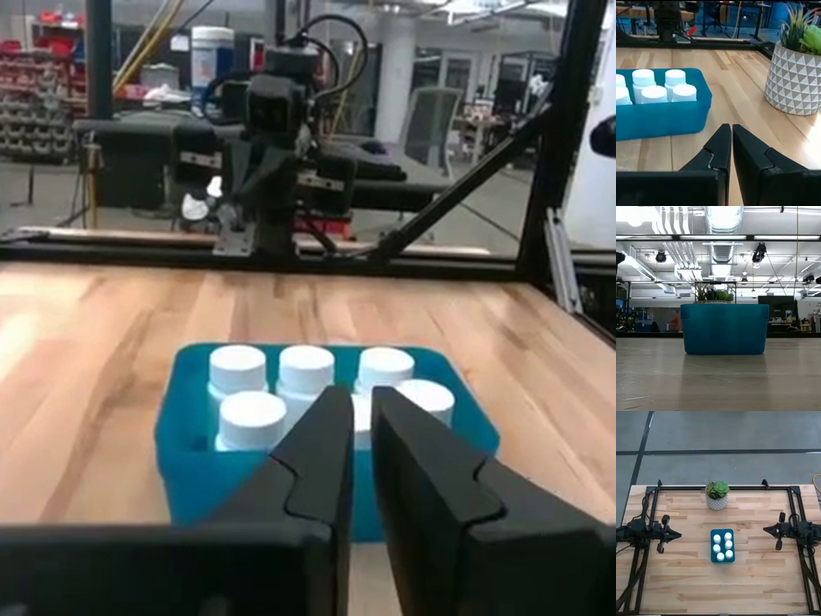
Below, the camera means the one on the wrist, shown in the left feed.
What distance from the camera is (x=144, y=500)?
0.37m

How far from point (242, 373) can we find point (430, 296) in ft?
1.47

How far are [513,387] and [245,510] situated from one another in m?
0.53

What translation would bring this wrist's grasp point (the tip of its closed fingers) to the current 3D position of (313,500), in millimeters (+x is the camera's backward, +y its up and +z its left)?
(47, -1, 10)

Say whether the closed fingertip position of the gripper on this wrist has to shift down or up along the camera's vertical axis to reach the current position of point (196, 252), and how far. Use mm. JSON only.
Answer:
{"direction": "up", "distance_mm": 107}

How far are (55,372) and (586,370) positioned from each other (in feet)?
1.75

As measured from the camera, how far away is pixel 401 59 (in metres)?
3.70

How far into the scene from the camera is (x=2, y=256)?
802mm

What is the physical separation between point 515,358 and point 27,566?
0.61 metres

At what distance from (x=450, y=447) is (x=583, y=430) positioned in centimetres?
46.9

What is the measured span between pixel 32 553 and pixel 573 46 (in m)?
0.85

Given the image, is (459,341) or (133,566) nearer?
(133,566)

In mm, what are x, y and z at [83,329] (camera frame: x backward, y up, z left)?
(-592, -23, 240)

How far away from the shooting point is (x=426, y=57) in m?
3.69

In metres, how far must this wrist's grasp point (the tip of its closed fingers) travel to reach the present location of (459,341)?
0.54

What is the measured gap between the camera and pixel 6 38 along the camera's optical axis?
416.9cm

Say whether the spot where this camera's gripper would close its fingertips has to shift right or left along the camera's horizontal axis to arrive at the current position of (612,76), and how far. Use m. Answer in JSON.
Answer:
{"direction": "right", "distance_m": 1.963}

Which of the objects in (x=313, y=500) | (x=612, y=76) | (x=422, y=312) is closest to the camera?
(x=313, y=500)

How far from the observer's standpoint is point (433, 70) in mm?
3727

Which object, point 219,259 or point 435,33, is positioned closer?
point 219,259

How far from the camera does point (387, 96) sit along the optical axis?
3.81 metres

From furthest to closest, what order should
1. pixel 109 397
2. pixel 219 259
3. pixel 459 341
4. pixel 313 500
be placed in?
pixel 219 259 → pixel 459 341 → pixel 109 397 → pixel 313 500

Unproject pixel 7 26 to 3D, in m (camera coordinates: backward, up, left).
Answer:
(-4.129, 2.099, 2.236)

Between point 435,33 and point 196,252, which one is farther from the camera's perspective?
point 435,33

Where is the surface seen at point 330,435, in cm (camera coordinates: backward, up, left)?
(-8.1, -1.9, -0.3)

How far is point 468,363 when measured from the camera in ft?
1.89

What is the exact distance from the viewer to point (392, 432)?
3.32 inches
